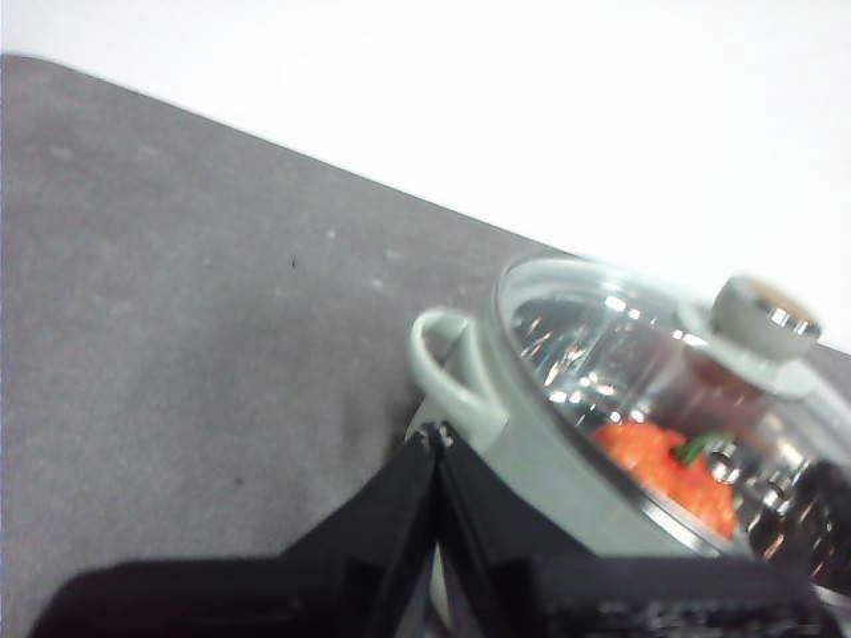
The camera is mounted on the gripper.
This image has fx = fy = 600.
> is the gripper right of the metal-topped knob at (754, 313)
no
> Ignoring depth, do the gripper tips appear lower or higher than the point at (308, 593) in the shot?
higher
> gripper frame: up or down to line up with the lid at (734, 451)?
down
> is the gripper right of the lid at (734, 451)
no
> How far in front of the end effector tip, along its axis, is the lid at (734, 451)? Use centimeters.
around 19.8 centimeters
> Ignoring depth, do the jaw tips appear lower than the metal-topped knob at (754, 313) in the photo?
yes
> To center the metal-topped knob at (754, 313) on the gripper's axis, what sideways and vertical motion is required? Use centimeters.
right by 14.5 centimeters, down by 2.2 centimeters
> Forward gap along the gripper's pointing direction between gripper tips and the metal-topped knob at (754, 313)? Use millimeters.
around 144 millimeters
